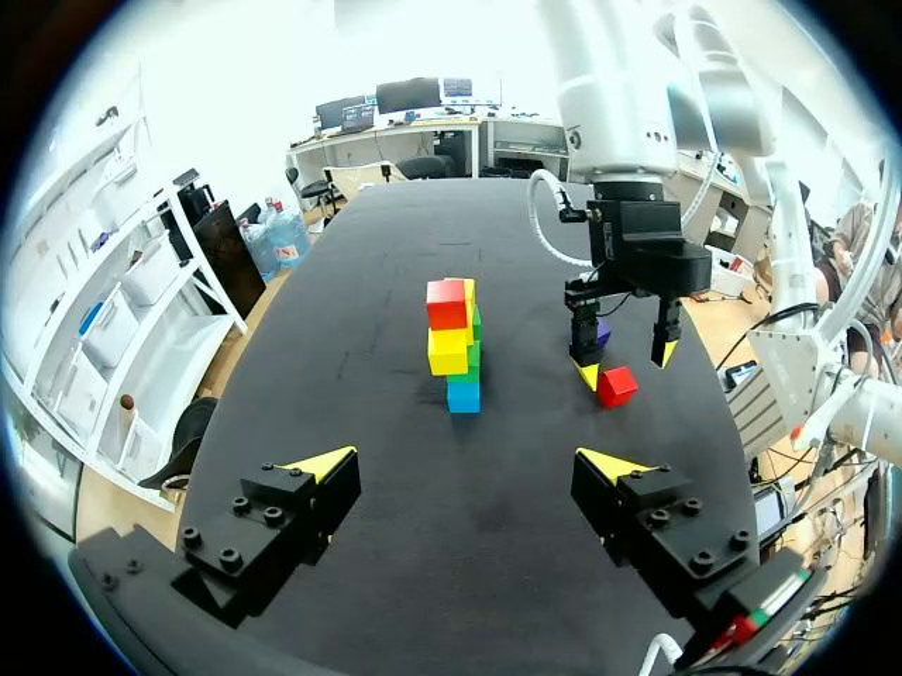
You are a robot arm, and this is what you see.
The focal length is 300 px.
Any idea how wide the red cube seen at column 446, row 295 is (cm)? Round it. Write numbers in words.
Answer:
Three centimetres
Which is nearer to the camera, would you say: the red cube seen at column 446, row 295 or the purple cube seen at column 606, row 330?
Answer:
The red cube
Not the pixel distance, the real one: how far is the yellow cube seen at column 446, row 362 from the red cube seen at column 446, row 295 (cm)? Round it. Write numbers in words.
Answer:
Five centimetres
